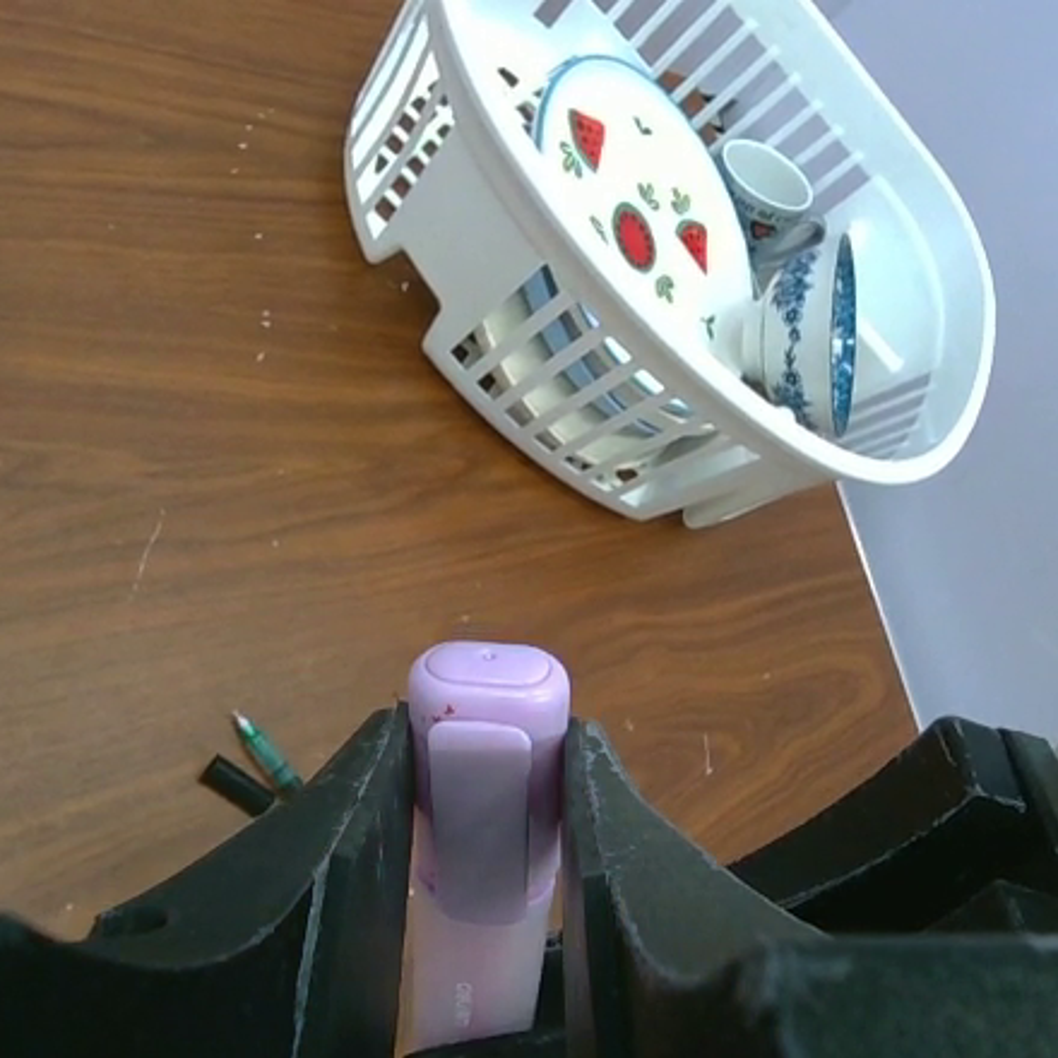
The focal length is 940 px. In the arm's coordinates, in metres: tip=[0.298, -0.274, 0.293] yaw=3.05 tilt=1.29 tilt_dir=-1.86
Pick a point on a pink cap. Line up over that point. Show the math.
Pink cap: pixel (489, 724)
Where the gripper would land: (487, 739)
Error right in the picture ≈ -0.009 m
Error up in the picture ≈ -0.002 m
Picture right, in the arm's axes = (cos(yaw), sin(yaw)) = (cos(3.05), sin(3.05)) = (-0.996, 0.091)
Picture up, in the arm's axes = (-sin(yaw), cos(yaw)) = (-0.091, -0.996)
Move = error right · picture right + error up · picture up = -0.009 · (-0.996, 0.091) + (-0.002) · (-0.091, -0.996) = (0.009, 0.001) m
Target = tip + move = (0.298, -0.274) + (0.009, 0.001) = (0.307, -0.273) m
Distance to move = √(0.009² + 0.001²) = 0.009 m
Lined up before the move (within 0.02 m)? 0.009 < 0.02, so yes
